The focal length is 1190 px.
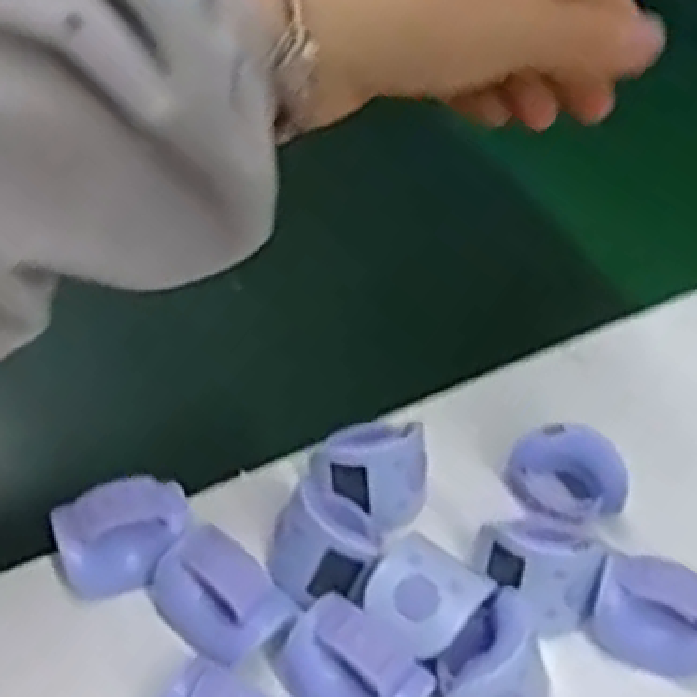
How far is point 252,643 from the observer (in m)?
0.355

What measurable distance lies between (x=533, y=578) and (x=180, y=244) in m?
0.152

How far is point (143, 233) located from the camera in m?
0.312

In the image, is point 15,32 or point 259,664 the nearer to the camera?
point 15,32

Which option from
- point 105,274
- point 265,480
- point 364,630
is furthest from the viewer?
point 265,480

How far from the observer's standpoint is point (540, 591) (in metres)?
0.377

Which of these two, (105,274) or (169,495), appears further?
(169,495)

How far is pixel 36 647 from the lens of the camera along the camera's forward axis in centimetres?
38.0

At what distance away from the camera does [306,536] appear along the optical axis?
0.377 metres

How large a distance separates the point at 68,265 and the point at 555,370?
0.221m

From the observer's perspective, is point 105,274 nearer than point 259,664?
Yes

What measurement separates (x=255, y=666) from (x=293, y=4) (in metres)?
0.194

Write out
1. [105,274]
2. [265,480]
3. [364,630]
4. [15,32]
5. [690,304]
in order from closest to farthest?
1. [15,32]
2. [105,274]
3. [364,630]
4. [265,480]
5. [690,304]

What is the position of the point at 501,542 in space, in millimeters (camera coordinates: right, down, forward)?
(48, 60, 377)

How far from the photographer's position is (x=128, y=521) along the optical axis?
0.368 m

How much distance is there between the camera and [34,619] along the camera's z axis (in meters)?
0.381

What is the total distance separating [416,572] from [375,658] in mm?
29

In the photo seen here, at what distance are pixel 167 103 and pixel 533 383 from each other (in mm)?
225

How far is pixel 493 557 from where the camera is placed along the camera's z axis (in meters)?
0.380

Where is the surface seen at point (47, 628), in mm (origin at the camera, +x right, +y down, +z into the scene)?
(-95, 88, 382)

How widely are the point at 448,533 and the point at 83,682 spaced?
12.9 cm

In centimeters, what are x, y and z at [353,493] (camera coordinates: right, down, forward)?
(0.1, 4.7, 39.3)

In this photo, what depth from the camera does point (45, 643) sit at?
0.382m
